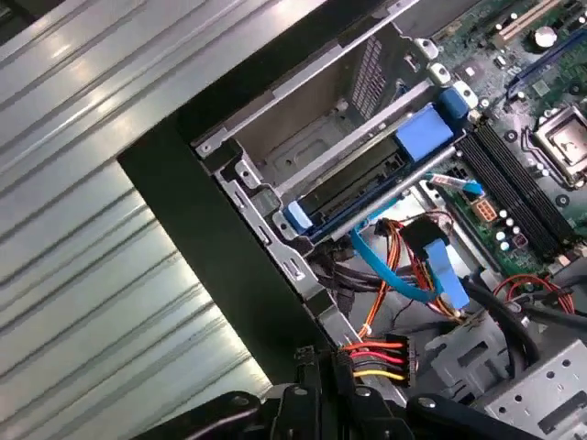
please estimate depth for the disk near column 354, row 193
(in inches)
8.1 in
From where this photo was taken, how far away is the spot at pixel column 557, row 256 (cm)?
31.4 cm
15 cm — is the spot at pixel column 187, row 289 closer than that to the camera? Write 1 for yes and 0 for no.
0
